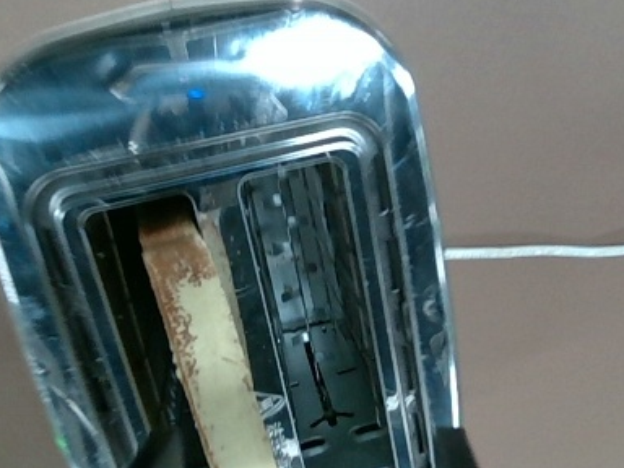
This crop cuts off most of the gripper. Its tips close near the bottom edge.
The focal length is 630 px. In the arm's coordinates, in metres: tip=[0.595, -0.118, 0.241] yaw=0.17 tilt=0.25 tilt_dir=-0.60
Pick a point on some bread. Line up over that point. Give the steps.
Bread: at (210, 371)
Going straight down, the gripper lands at: (280, 330)
Gap right in the picture ≈ -0.026 m
Gap up in the picture ≈ -0.003 m
Picture right, in the arm's axes = (cos(yaw), sin(yaw)) = (cos(0.17), sin(0.17)) = (0.986, 0.169)
Picture up, in the arm's axes = (-sin(yaw), cos(yaw)) = (-0.169, 0.986)
Move = gap right · picture right + gap up · picture up = -0.026 · (0.986, 0.169) + (-0.003) · (-0.169, 0.986) = (-0.025, -0.007) m
Goal = tip + move = (0.595, -0.118) + (-0.025, -0.007) = (0.570, -0.125) m
Distance to move = √((-0.025)² + (-0.007)²) = 0.026 m
Lined up before moving (within 0.02 m)? 0.026 ≥ 0.02, so no
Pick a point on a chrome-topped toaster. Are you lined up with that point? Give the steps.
Chrome-topped toaster: at (200, 77)
Going straight down, the gripper lands at: (280, 330)
Gap right in the picture ≈ -0.022 m
Gap up in the picture ≈ 0.093 m
Picture right, in the arm's axes = (cos(yaw), sin(yaw)) = (cos(0.17), sin(0.17)) = (0.986, 0.169)
Picture up, in the arm's axes = (-sin(yaw), cos(yaw)) = (-0.169, 0.986)
Move = gap right · picture right + gap up · picture up = -0.022 · (0.986, 0.169) + 0.093 · (-0.169, 0.986) = (-0.037, 0.088) m
Goal = tip + move = (0.595, -0.118) + (-0.037, 0.088) = (0.558, -0.030) m
Distance to move = √((-0.037)² + 0.088²) = 0.095 m
Lined up (within 0.02 m)? 0.095 ≥ 0.02, so no
